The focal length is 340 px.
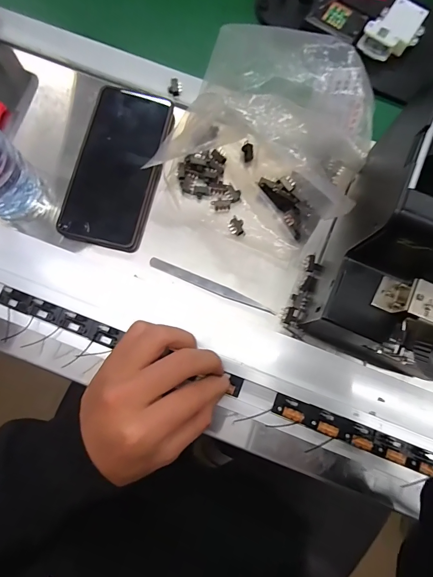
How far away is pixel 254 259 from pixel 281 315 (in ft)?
0.203

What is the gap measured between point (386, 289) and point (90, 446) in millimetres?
234

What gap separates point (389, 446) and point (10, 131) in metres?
0.566

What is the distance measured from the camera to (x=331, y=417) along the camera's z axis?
0.278 metres

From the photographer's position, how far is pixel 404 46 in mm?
362

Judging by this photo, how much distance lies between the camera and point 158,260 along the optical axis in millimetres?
337

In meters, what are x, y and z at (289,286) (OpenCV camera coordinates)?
(0.072, -0.002, 0.335)

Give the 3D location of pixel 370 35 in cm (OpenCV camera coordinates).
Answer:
(16.2, -26.6, 36.0)

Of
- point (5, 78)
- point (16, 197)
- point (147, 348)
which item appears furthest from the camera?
point (5, 78)

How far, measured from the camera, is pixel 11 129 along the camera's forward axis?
459 mm

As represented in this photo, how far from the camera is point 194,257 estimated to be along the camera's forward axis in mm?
344

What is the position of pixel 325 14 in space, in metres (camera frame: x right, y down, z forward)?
(0.118, -0.297, 0.371)

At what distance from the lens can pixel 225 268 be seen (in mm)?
344

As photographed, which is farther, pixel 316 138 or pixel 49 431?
pixel 316 138

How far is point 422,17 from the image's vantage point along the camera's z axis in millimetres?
365

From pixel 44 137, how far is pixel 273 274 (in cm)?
42.2

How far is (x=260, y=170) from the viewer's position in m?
0.355

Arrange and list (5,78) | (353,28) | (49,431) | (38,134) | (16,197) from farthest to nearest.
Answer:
(38,134)
(5,78)
(353,28)
(16,197)
(49,431)

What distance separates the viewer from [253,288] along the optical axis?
0.337 metres

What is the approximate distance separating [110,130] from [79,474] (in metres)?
0.319

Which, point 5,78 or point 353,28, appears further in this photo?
point 5,78

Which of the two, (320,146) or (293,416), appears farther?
(320,146)

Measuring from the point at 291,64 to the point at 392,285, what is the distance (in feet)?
0.651
